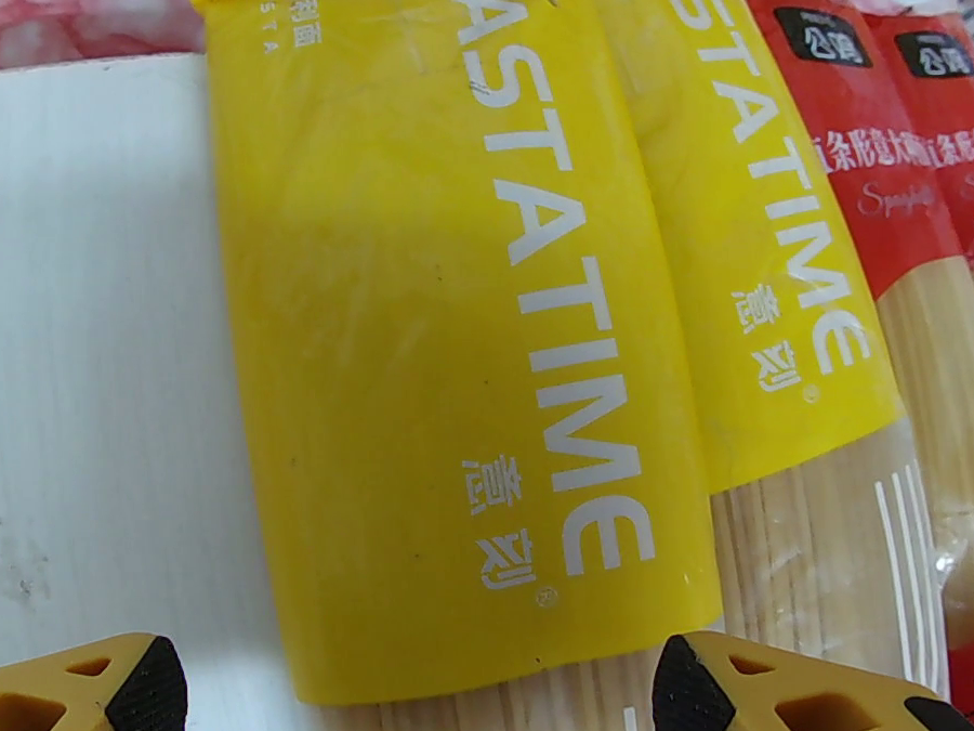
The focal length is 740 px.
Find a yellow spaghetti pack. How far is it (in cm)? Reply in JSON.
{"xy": [472, 433], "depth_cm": 11.7}
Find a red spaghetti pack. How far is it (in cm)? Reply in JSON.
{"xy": [958, 117], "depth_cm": 19.5}
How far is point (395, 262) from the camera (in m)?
0.123
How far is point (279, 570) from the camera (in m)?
0.116
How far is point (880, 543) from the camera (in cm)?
12.7
